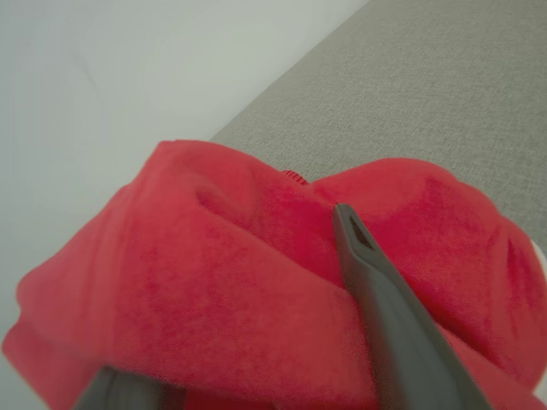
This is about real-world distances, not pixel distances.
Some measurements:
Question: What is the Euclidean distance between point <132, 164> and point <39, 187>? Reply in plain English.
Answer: Somewhere around 105 mm.

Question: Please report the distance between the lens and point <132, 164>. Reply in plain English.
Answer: Roughly 367 mm from the viewpoint.

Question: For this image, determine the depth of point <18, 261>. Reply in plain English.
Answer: The camera is 328 mm from point <18, 261>.

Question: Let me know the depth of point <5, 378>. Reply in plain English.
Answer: It's roughly 382 mm from the lens.

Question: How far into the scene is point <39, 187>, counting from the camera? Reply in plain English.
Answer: It's 309 mm away.

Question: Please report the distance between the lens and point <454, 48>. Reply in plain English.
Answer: Estimated at 258 mm.

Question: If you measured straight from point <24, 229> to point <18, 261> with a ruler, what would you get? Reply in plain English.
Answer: That's roughly 45 mm.

